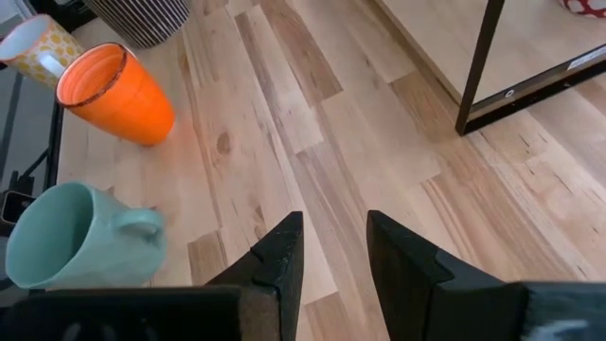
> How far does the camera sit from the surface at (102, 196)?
About 26 cm.
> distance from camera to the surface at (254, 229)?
About 31 cm.
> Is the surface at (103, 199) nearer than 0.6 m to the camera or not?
Yes.
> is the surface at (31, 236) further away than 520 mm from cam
No.
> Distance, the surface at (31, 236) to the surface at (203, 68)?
About 28 cm.
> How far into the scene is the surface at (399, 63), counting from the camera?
About 34 cm.
